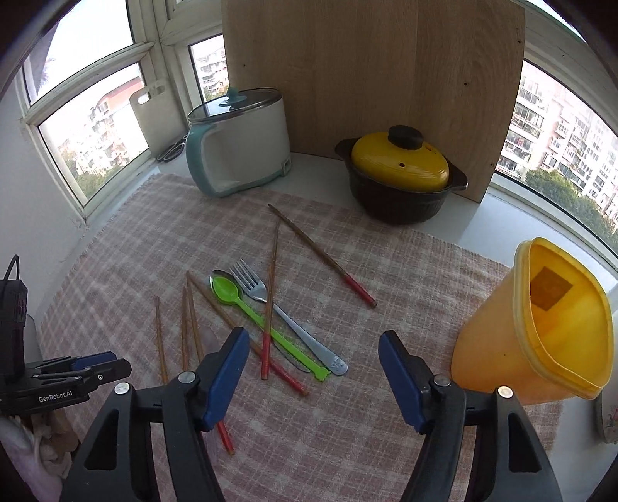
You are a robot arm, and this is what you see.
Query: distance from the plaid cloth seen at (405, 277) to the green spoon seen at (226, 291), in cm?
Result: Looks like 22 cm.
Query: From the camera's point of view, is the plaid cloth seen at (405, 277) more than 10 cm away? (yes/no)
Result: yes
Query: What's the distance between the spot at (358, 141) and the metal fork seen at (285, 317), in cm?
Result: Straight line: 27 cm.
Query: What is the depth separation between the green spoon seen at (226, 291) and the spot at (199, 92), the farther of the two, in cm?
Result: Roughly 25 cm.
